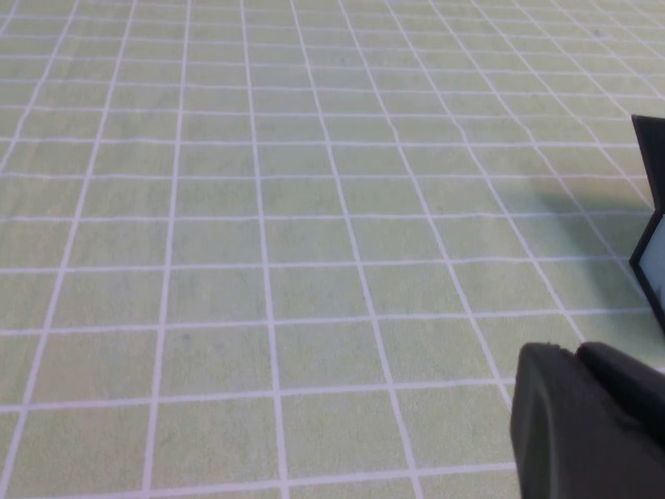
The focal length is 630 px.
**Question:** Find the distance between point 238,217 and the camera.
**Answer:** Somewhere near 13.9 inches.

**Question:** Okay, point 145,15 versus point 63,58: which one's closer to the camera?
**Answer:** The nearer one is point 63,58.

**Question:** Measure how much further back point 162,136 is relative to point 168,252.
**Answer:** About 3.2 inches further away.

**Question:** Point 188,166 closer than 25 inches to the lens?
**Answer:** Yep

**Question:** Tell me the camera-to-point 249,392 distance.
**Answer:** Looks like 10.3 inches.

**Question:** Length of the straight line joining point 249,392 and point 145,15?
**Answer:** The distance is about 16.2 inches.

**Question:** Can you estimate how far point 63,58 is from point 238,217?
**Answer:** About 9.1 inches, straight-line.

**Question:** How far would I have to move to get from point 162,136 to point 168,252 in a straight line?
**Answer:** Just about 4.5 inches.

